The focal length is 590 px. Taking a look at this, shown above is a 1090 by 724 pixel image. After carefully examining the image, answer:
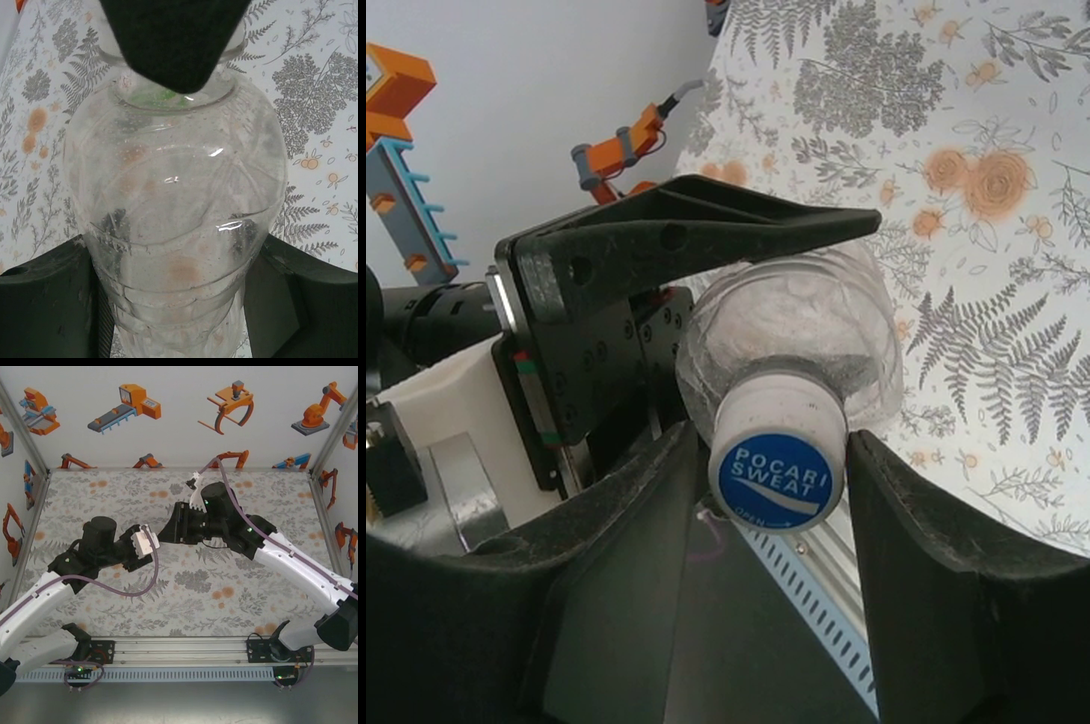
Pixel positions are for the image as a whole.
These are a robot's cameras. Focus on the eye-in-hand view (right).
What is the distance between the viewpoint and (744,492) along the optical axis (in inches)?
5.05

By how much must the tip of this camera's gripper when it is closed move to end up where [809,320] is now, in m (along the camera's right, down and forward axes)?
(0.011, -0.030, 0.008)

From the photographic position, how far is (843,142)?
48.4 cm

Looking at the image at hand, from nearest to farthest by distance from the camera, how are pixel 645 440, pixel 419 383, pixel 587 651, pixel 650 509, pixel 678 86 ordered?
pixel 587 651, pixel 650 509, pixel 419 383, pixel 645 440, pixel 678 86

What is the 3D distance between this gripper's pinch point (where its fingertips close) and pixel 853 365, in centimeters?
3.0

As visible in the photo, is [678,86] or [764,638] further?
[678,86]

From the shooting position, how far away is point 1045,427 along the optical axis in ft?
1.173

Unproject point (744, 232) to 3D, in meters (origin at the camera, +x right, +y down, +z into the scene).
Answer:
(0.005, -0.040, 0.184)

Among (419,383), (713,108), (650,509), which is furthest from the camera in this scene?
(713,108)

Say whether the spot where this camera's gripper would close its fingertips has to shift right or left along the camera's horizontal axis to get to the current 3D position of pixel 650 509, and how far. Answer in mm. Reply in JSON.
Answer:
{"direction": "left", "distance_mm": 23}

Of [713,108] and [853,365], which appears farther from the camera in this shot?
[713,108]

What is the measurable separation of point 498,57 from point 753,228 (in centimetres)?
52.1

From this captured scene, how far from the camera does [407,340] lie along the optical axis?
213 millimetres

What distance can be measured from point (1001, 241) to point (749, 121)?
298 mm

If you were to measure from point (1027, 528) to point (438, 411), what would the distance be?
35.5cm

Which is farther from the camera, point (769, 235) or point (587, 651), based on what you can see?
point (769, 235)

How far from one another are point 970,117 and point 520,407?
1.201 ft

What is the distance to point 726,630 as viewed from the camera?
1.989ft

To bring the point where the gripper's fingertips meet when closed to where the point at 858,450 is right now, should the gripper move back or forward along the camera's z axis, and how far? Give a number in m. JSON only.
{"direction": "back", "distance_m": 0.026}

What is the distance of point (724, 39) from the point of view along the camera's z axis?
60.4 centimetres

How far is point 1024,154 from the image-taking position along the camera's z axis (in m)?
0.366

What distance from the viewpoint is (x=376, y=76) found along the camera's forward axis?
0.541 m

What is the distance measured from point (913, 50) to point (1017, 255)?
18.1cm

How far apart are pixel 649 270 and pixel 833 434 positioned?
0.077 m

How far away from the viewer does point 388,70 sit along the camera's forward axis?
1.774 ft

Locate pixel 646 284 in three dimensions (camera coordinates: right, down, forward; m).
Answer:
(-0.023, -0.022, 0.174)

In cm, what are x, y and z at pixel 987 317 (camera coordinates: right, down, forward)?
(17.6, -3.0, 38.7)
